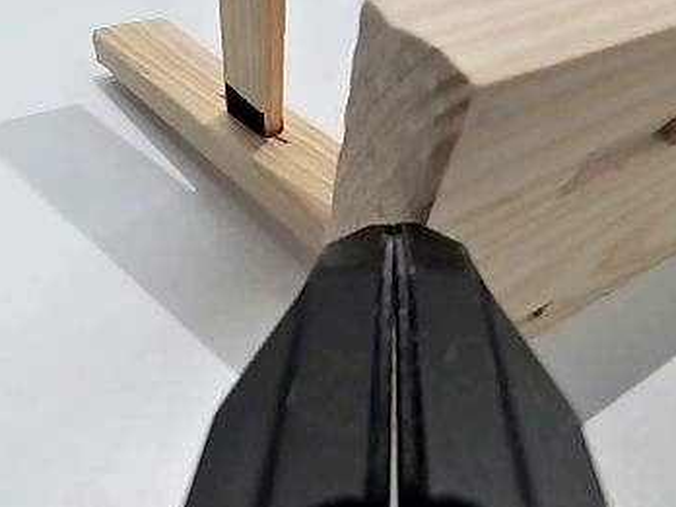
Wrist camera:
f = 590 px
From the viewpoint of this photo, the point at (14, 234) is 9.4 inches away.
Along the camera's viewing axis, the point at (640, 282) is 9.1 inches out.
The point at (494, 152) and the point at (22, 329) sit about 7.0 inches from each other.
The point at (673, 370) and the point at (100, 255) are 8.5 inches apart.
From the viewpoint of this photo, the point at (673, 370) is 8.0 inches away.
